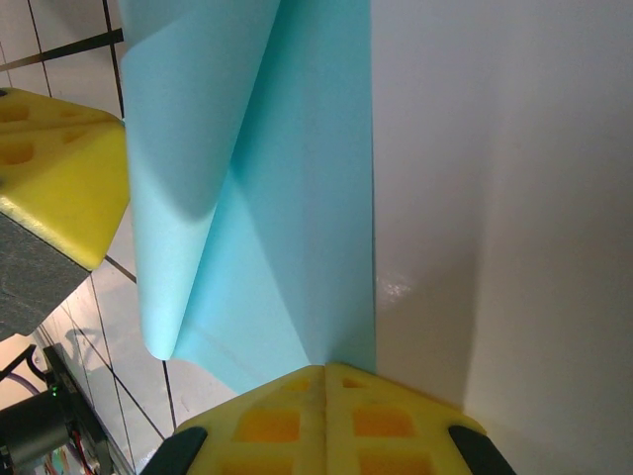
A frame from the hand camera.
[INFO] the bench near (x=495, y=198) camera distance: 6 centimetres
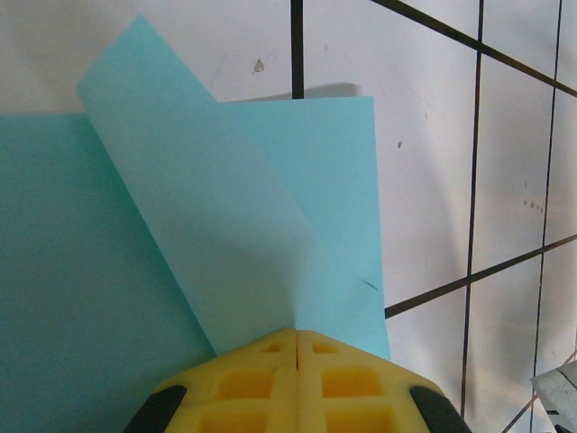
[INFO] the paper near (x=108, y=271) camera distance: 7 centimetres
